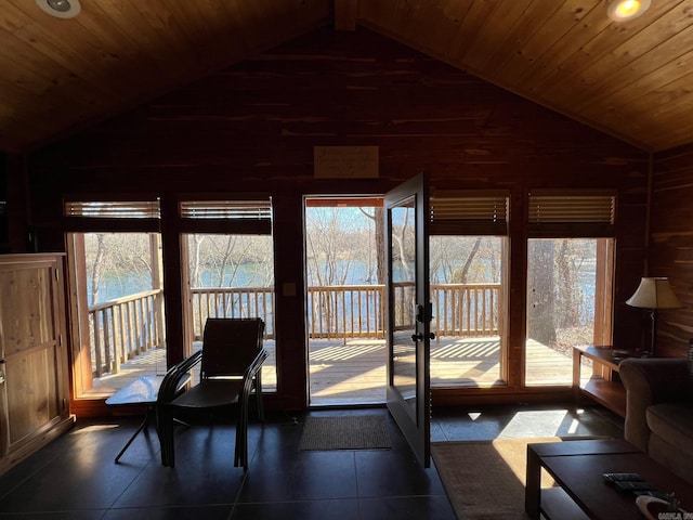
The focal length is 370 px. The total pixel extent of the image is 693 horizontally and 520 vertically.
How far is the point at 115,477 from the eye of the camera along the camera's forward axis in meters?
2.41

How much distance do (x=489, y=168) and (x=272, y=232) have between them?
1.97m

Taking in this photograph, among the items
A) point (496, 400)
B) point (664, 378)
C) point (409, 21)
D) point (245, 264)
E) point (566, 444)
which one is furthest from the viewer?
point (245, 264)

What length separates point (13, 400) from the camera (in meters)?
2.56

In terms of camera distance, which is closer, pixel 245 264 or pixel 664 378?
pixel 664 378

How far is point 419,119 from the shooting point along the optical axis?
126 inches

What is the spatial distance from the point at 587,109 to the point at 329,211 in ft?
13.4

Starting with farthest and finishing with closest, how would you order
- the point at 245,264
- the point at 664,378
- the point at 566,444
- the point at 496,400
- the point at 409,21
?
the point at 245,264 → the point at 496,400 → the point at 409,21 → the point at 664,378 → the point at 566,444

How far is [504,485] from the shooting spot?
2.25 m

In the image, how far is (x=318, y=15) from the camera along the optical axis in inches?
118

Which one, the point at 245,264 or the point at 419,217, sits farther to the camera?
the point at 245,264

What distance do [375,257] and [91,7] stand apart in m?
4.58

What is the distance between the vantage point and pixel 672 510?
4.41ft

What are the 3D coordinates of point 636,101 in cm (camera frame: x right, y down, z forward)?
(210, -115, 269)

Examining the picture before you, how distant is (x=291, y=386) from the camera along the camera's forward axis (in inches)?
129

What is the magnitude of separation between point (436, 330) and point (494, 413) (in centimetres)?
193

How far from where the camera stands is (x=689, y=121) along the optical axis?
8.81 ft

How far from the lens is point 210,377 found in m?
3.07

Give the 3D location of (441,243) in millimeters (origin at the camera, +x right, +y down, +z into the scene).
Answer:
(1260, -223, 4949)

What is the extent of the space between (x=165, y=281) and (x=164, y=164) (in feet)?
3.26

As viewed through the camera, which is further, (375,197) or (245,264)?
(245,264)

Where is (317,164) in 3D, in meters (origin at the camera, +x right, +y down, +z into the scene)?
(-0.24, -0.81, 3.16)

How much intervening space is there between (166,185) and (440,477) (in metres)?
3.02
